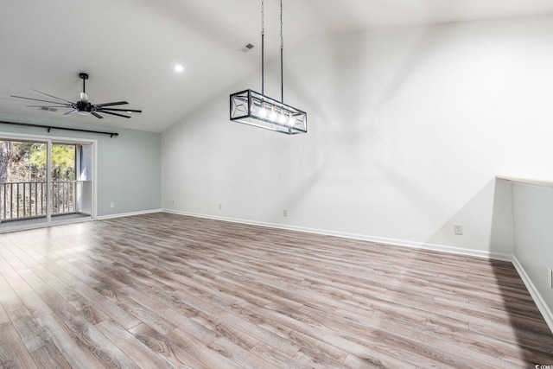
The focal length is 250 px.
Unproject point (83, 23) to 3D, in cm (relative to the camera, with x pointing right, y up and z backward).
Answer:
(-278, 232, -366)

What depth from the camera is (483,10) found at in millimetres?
3330

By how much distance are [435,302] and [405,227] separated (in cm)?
195

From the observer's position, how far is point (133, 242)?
14.4ft

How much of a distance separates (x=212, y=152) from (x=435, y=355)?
5.97m

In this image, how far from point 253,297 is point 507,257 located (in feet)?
11.4

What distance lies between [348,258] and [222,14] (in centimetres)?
428

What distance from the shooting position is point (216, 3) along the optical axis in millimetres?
3924

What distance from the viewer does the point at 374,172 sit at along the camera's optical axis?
434 cm

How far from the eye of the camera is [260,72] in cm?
577

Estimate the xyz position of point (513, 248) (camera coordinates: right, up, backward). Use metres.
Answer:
(3.14, -0.85, -3.36)

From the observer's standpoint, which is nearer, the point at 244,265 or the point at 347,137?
the point at 244,265

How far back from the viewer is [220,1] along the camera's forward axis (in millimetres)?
3883

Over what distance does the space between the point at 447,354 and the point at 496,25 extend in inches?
165

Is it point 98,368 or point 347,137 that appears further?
point 347,137

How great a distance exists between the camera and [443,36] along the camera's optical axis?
3.77 metres

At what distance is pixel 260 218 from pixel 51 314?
394 centimetres

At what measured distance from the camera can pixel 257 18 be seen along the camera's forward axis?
14.2 feet

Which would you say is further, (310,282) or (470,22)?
(470,22)

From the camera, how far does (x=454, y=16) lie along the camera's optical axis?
3.56 metres

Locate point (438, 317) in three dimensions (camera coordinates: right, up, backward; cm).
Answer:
(130, -107, -204)

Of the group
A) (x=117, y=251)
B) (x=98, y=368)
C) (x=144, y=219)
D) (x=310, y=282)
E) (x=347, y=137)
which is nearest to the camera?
(x=98, y=368)

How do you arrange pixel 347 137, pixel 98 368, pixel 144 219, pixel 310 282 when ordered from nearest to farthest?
1. pixel 98 368
2. pixel 310 282
3. pixel 347 137
4. pixel 144 219
